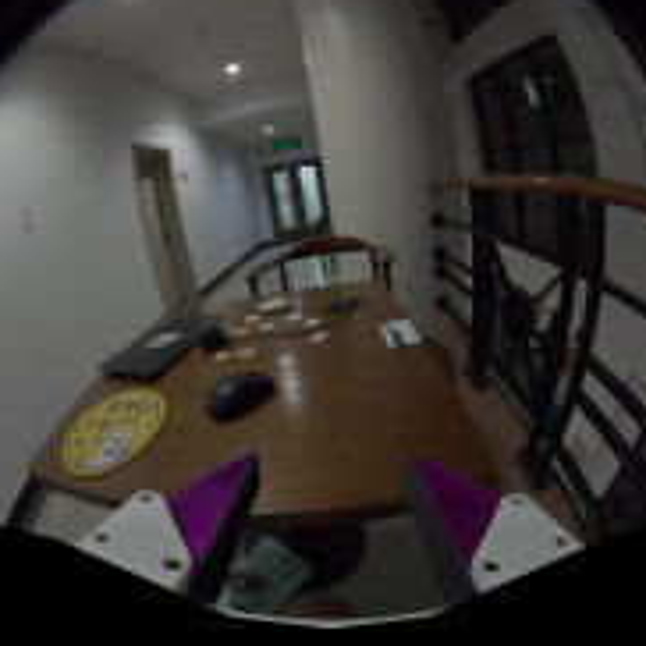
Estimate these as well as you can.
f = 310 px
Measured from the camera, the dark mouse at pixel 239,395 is 0.41 meters away.
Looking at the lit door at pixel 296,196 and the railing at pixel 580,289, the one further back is the lit door.
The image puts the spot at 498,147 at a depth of 4.14 meters.
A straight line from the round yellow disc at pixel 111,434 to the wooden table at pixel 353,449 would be 0.37 meters long.
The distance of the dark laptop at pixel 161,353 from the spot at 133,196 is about 2.71 meters.
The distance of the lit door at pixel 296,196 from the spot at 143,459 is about 7.09 meters.
